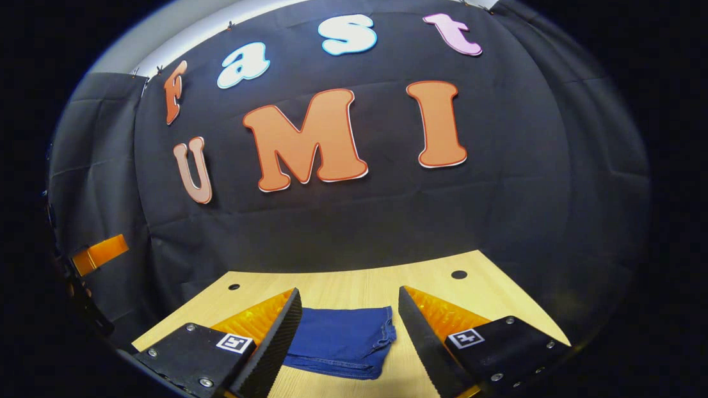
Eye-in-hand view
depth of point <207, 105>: 52.7 centimeters.
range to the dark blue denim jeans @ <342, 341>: 34.6 centimeters.
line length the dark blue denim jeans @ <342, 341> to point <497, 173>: 76.4 centimeters.
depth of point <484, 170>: 61.1 centimeters.
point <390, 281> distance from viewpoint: 60.9 centimeters.
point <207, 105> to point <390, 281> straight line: 95.7 centimeters.
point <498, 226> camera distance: 67.3 centimeters.
